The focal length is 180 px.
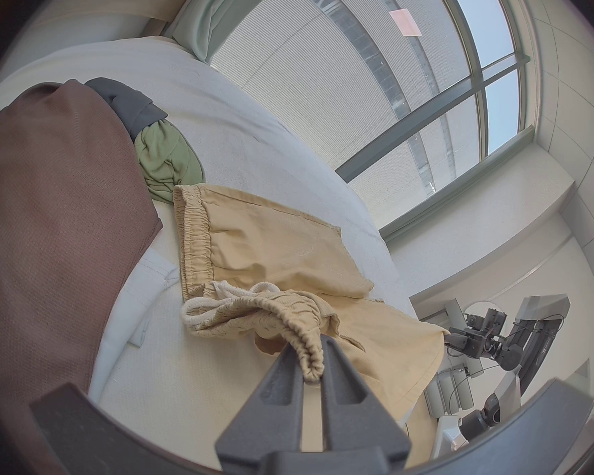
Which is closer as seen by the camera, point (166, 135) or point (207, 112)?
point (166, 135)

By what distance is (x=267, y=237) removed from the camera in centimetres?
26.1

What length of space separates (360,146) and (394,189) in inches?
24.42

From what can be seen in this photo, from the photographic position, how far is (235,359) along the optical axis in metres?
0.158

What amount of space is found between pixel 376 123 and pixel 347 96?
1.146 ft

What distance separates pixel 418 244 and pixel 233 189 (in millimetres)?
2123

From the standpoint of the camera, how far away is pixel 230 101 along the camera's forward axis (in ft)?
1.742

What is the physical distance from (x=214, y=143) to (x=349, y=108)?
1190mm

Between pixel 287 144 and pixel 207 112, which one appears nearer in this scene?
pixel 207 112

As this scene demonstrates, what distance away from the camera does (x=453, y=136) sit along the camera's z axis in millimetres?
1171

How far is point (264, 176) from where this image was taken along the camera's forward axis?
1.366 feet

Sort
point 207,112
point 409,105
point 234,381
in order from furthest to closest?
point 409,105 > point 207,112 > point 234,381

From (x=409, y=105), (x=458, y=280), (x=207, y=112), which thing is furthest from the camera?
(x=458, y=280)

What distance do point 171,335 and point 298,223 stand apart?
28.6 cm

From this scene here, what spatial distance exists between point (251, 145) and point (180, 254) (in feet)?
1.273

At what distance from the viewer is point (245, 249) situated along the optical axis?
20.6cm

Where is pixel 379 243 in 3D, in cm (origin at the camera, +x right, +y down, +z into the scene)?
(55.4, 3.6, 110.9)

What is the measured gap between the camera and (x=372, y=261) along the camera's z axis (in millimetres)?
722

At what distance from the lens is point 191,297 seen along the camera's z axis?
0.515ft

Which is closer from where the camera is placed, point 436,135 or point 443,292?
point 436,135

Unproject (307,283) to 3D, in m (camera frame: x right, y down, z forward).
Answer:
(0.015, 0.066, 0.251)

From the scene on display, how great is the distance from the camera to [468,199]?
56.67 inches

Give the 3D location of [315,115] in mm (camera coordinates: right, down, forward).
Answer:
(122, -869, 1107)
